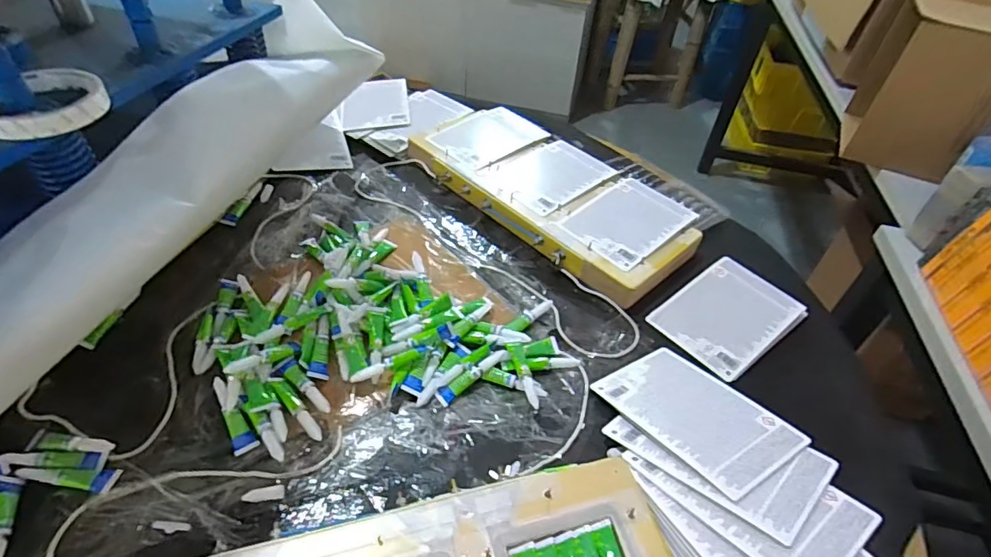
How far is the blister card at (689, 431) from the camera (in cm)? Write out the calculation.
Endpoints: (631, 362), (774, 471)
True span ~ 17.5 cm
Span in the image = sqrt((774 - 631)**2 + (471 - 362)**2) = 180 px
Focal length ~ 520 px
Distance from the camera = focal length * true span / span in the image = 520 * 17.5 / 180 = 50.6 cm
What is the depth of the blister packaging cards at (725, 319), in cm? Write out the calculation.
Endpoints: (645, 319), (807, 313)
True span ~ 19.6 cm
Span in the image = sqrt((807 - 645)**2 + (319 - 313)**2) = 162 px
Distance from the camera = focal length * true span / span in the image = 520 * 19.6 / 162 = 62.9 cm
